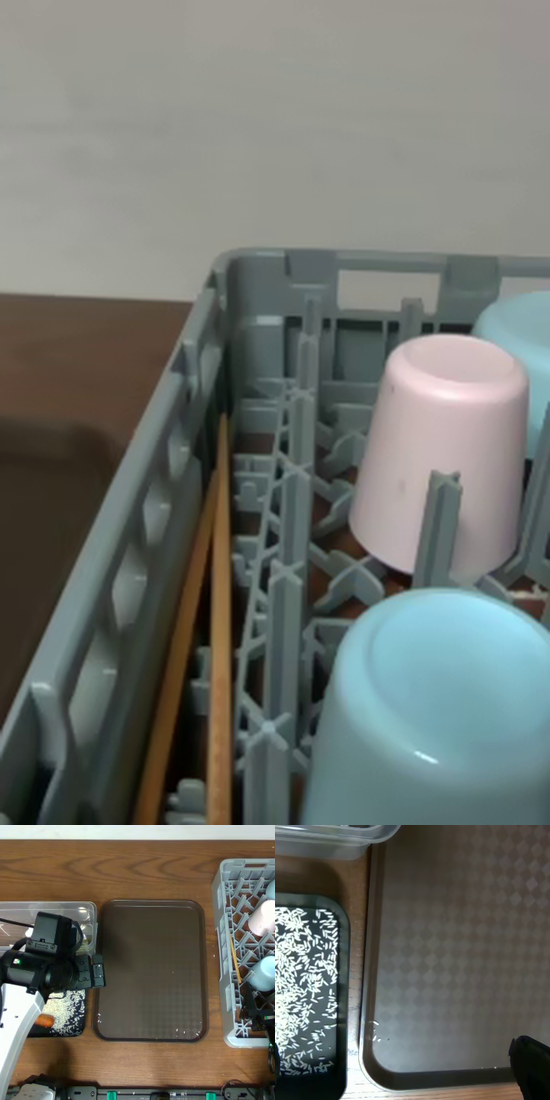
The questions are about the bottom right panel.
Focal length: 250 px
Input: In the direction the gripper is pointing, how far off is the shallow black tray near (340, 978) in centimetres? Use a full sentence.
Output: Moving straight along its axis, the tool tip reaches the level of the shallow black tray near (340, 978) after 14.0 cm.
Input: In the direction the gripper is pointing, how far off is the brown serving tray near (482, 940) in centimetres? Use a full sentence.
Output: Moving straight along its axis, the tool tip reaches the level of the brown serving tray near (482, 940) after 18.0 cm.
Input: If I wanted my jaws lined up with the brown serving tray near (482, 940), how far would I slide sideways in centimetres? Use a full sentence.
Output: With respect to the gripper tips, the lateral displacement of the brown serving tray near (482, 940) is 9.7 cm to the right.
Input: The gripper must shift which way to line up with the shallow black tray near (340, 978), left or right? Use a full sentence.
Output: Measured against the claw, the shallow black tray near (340, 978) lies left.
